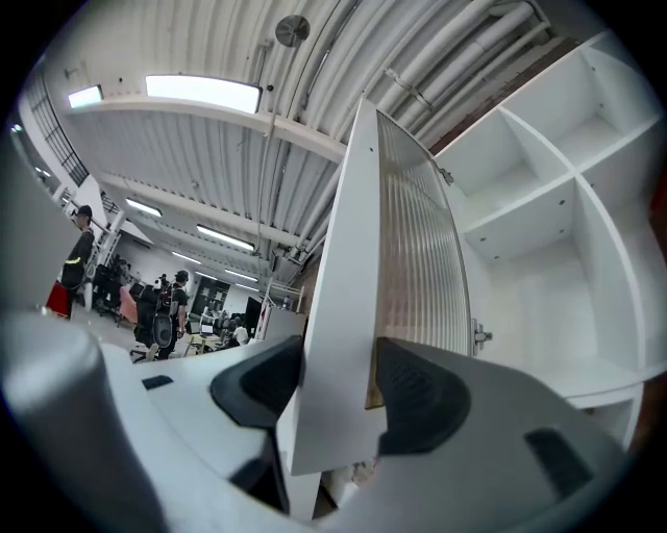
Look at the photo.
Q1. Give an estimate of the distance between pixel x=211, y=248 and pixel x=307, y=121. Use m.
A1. 3.950

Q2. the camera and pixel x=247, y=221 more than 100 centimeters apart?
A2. Yes

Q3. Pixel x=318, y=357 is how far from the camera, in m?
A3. 0.087

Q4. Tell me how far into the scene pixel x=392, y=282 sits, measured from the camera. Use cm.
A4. 13.1

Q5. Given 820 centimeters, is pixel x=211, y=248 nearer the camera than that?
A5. Yes

